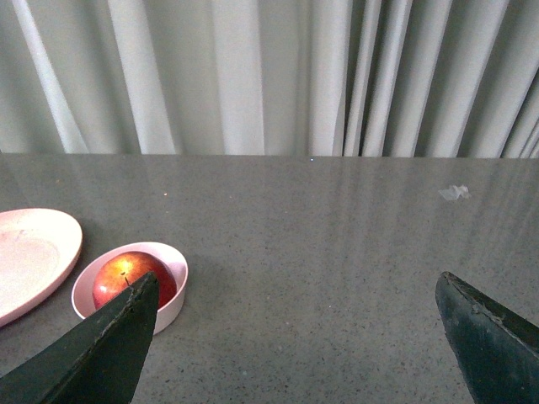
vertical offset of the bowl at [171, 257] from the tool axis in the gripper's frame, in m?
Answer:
You'd move 0.193 m down.
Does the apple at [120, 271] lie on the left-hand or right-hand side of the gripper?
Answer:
Left for the apple at [120, 271].
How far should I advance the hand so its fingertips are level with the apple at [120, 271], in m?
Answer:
About 0.171 m.
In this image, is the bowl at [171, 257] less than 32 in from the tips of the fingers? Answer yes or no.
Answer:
Yes
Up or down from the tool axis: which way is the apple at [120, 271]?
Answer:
You'd move down.
